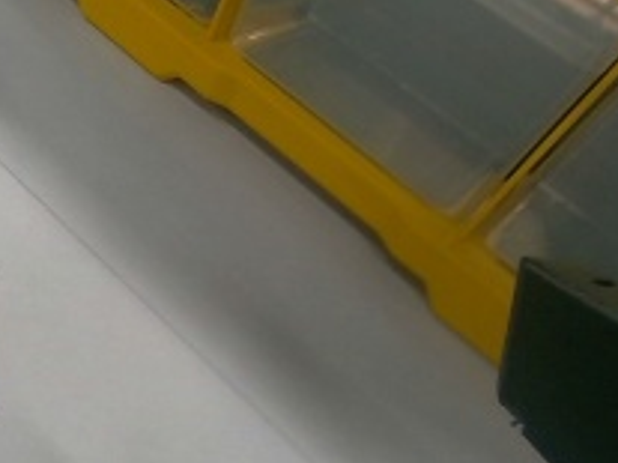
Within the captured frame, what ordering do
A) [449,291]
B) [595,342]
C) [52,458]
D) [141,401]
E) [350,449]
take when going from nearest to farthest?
[595,342], [52,458], [141,401], [350,449], [449,291]

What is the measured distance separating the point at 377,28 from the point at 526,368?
0.156m

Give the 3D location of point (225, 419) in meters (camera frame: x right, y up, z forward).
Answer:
(-0.023, -0.052, 0.177)

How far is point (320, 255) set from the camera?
0.790 feet

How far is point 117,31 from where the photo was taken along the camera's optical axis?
26.7 centimetres

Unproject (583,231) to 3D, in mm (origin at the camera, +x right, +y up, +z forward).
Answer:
(84, 0, 222)

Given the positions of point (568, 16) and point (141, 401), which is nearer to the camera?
point (141, 401)

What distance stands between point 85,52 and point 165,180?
0.076m

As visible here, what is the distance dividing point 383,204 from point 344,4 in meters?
0.070

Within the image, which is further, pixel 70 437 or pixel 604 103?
pixel 604 103

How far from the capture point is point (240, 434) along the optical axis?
6.92 inches

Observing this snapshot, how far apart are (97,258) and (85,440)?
2.37 inches

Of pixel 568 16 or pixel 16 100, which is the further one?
pixel 16 100

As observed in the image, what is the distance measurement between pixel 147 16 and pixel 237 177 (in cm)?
7.5

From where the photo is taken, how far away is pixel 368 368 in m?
0.214

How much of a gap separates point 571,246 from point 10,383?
177mm

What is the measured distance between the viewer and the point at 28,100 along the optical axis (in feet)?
0.741

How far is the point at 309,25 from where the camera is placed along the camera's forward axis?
240 millimetres

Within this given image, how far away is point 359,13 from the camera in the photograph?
0.229 meters

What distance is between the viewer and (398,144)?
0.241 m

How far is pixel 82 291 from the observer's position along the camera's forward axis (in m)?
0.182

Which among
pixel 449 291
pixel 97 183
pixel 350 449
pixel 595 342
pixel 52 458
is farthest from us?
pixel 449 291

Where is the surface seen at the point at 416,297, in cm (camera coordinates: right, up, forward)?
(3.8, -2.4, 24.9)
